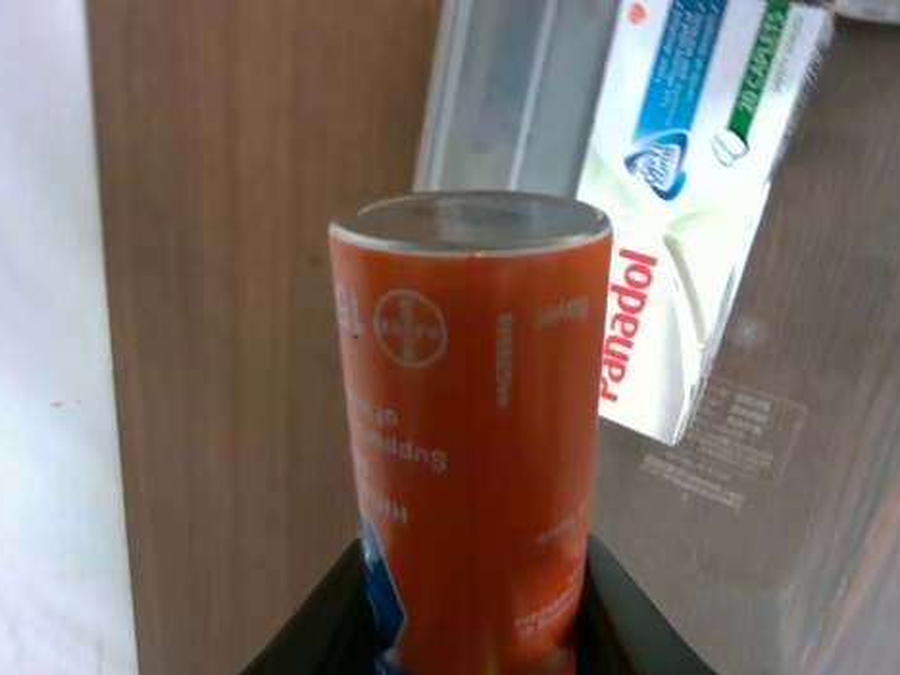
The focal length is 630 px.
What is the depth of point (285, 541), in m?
0.348
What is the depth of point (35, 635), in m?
0.389
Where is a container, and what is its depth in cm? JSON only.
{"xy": [470, 270], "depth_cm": 5.7}
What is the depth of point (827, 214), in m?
0.181
